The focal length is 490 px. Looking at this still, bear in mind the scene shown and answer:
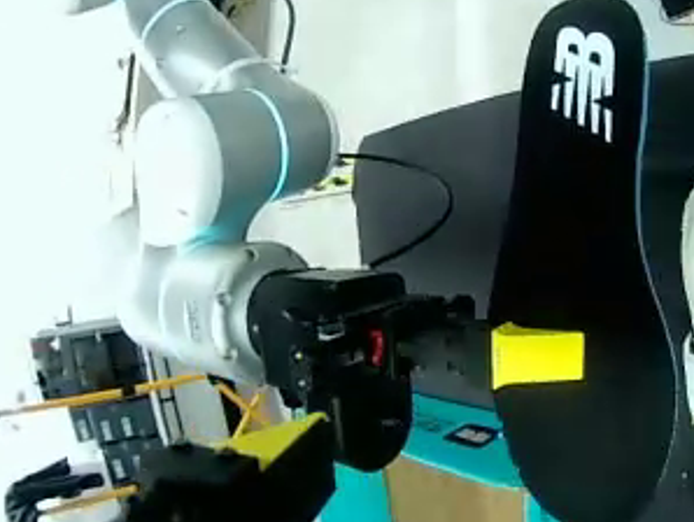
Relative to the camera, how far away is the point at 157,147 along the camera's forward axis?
0.33m

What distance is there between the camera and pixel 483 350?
7.90 inches

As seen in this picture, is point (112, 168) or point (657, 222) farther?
point (112, 168)

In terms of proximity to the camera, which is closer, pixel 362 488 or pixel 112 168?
pixel 362 488

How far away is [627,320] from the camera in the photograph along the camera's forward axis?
175 millimetres

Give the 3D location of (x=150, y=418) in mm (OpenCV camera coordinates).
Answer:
(-1157, 842, 2501)

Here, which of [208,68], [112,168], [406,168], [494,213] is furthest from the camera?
[112,168]

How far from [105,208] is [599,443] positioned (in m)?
3.05

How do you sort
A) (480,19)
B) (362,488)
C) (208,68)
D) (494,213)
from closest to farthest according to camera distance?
1. (208,68)
2. (494,213)
3. (362,488)
4. (480,19)

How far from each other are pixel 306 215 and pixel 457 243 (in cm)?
176.0

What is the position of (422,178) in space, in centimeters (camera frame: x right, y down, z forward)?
(10.4, -11.6, 67.7)

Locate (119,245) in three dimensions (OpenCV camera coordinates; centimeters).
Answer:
(-142.8, -7.8, 280.2)

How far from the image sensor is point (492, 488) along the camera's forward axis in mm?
625

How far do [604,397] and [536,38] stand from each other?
0.17 metres

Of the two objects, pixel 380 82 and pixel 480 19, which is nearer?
pixel 480 19

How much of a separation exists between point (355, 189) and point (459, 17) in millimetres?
1072

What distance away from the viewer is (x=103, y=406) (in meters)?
2.35

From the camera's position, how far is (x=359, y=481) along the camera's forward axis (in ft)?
2.56

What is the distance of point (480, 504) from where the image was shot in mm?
645

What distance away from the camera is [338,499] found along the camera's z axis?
750 mm

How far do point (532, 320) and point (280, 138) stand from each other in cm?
24.5

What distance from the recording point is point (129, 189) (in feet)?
7.87

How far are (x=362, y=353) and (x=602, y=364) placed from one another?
110 mm
